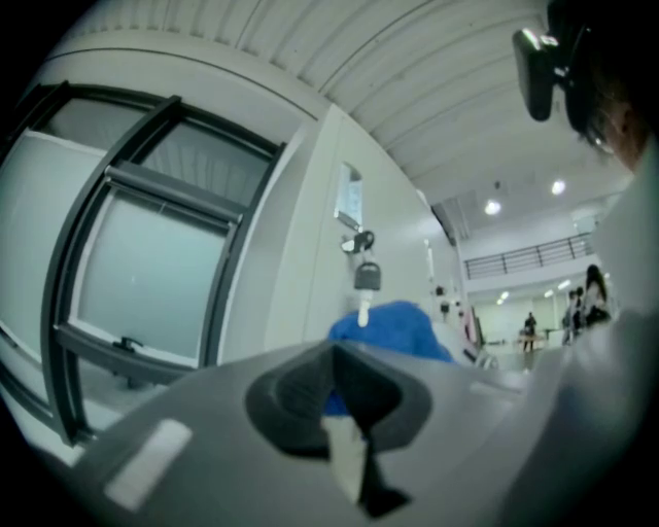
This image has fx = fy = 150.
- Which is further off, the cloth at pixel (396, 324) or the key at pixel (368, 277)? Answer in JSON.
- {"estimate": "key"}
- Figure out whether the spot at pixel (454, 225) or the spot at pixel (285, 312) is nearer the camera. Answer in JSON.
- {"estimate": "spot at pixel (285, 312)"}
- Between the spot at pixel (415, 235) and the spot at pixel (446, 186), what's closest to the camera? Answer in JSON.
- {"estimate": "spot at pixel (415, 235)"}
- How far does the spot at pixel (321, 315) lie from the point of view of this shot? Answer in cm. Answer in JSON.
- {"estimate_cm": 13.3}
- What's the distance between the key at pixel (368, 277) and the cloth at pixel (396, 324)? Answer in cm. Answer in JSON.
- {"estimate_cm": 4.4}
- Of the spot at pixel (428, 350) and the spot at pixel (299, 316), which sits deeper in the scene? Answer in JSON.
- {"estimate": "spot at pixel (299, 316)"}
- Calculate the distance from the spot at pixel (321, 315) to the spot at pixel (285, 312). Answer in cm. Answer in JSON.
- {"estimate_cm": 3.4}
